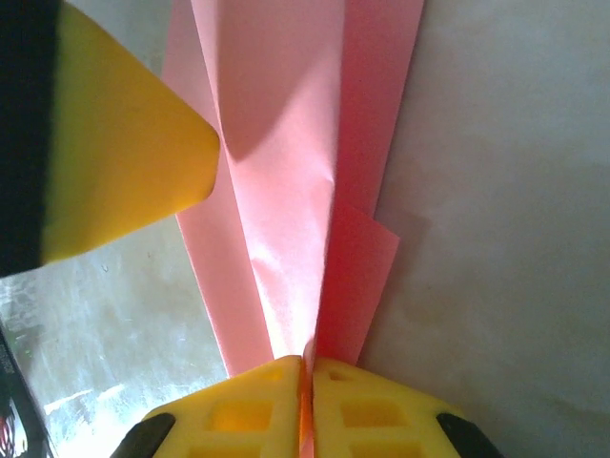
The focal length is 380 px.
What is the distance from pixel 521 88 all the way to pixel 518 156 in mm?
12

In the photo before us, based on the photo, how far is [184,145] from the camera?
0.240ft

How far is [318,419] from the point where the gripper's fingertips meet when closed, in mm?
31

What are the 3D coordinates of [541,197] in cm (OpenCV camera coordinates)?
(4.0, -0.6, 6.3)

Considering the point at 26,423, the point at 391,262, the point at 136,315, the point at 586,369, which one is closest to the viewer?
the point at 586,369

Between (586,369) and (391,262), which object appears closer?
(586,369)

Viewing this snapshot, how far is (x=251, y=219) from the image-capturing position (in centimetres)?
10.3

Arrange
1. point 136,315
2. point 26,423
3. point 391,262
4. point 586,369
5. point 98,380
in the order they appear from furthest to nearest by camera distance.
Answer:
1. point 26,423
2. point 98,380
3. point 136,315
4. point 391,262
5. point 586,369

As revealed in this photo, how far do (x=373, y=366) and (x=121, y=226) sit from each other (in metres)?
0.062

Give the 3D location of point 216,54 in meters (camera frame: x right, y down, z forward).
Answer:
(-0.025, -0.051, 0.106)

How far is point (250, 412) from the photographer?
71 mm

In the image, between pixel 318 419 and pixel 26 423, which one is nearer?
pixel 318 419

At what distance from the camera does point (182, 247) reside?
13.8 centimetres

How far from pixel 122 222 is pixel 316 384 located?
0.156ft

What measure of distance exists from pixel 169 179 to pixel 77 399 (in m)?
0.231

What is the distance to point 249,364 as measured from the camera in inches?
4.51

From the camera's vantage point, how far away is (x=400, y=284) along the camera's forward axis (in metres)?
0.081

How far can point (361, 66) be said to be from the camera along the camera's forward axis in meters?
0.078

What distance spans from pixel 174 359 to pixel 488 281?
0.123 metres

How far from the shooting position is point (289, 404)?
0.067 metres

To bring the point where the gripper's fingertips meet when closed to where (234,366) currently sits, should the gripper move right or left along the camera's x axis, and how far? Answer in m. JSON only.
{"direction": "left", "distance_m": 0.023}

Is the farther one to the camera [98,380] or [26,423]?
[26,423]

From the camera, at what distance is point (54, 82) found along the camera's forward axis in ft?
0.162

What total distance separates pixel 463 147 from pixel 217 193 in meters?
0.074

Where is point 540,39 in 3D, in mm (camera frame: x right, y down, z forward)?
(39, -32, 61)

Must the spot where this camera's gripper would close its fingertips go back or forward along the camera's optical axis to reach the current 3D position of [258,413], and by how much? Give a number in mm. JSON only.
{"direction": "back", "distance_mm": 23}

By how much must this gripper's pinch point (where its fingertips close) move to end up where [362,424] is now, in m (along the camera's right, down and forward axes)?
(0.010, 0.001, -0.022)
